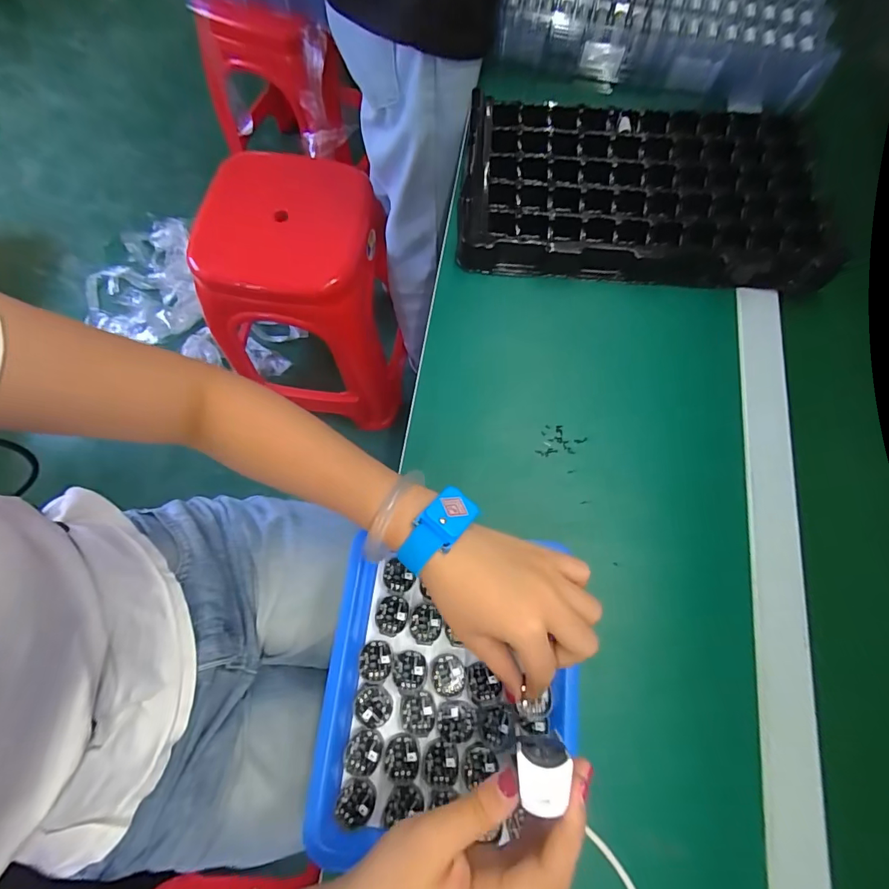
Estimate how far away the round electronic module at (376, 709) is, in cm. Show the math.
Endpoints: (373, 684), (373, 729)
Actual size ≈ 3.2 cm
Size in the image = 729 - 684 = 45 px
Focal length ≈ 450 px
Distance from the camera = focal length × actual size / size in the image = 450 × 3.2 / 45 = 32.0 cm
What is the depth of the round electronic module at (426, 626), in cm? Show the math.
Endpoints: (425, 602), (425, 645)
Actual size ≈ 3.2 cm
Size in the image = 645 - 602 = 43 px
Distance from the camera = focal length × actual size / size in the image = 450 × 3.2 / 43 = 33.5 cm
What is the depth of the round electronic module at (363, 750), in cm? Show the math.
Endpoints: (363, 729), (363, 776)
Actual size ≈ 3.3 cm
Size in the image = 776 - 729 = 47 px
Distance from the camera = focal length × actual size / size in the image = 450 × 3.3 / 47 = 31.6 cm
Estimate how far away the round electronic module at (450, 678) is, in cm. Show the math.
Endpoints: (448, 653), (448, 697)
Actual size ≈ 3.3 cm
Size in the image = 697 - 653 = 44 px
Distance from the camera = focal length × actual size / size in the image = 450 × 3.3 / 44 = 33.8 cm
